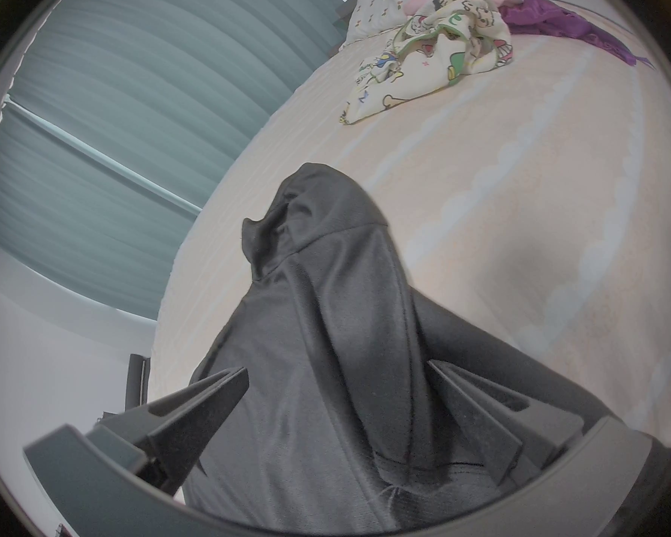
Question: What's the range from the camera to the spot at (384, 130)?
Answer: 17.5 centimeters

Question: Guess how far the spot at (445, 430) is from the lens.
Answer: 6.3 centimeters

Question: Is the spot at (266, 164) more in the foreground than the spot at (458, 355)?
Answer: no

Question: how much further back is the spot at (182, 271) compared to the spot at (317, 267)
Answer: 52.0 centimeters

Question: Can you tell how far the spot at (249, 233) is from the camera?
Answer: 20.9 centimeters

Question: Kindly provide the distance between the spot at (266, 164) and the spot at (182, 271).
Answer: 58.8 centimeters

